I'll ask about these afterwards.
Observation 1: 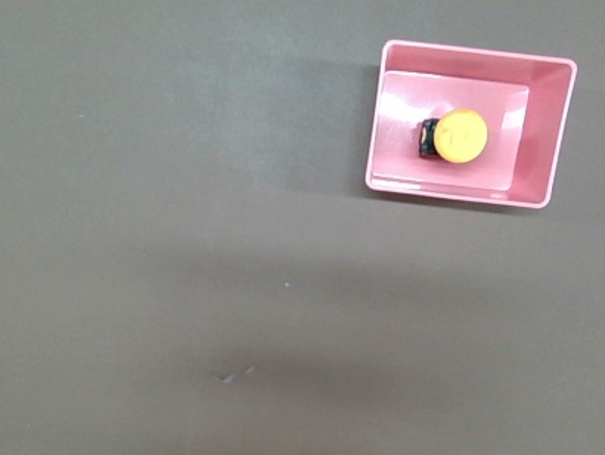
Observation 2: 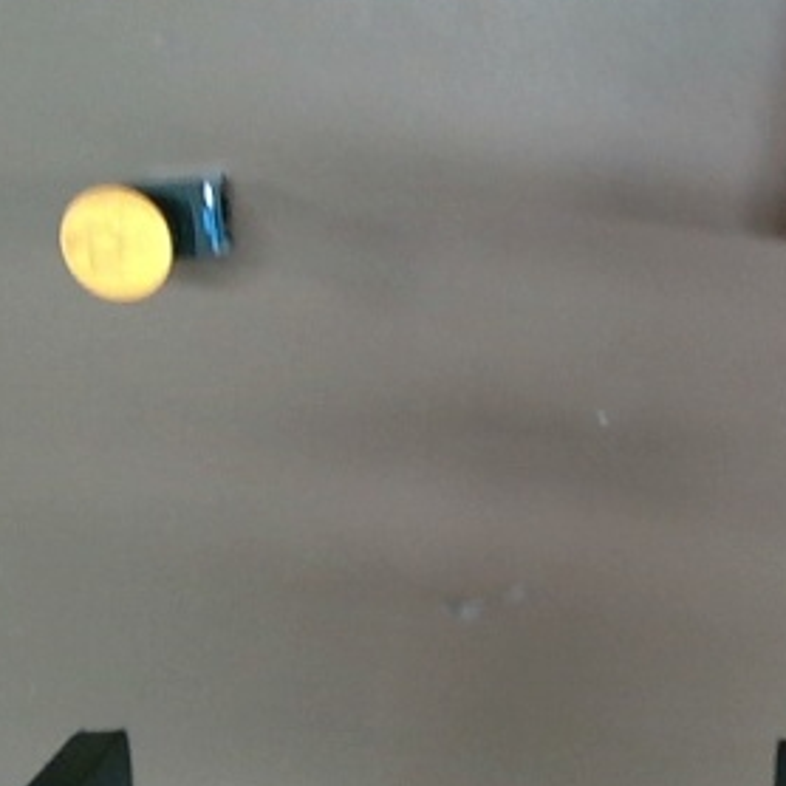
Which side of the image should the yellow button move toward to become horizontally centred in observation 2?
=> right
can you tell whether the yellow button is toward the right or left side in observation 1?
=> right
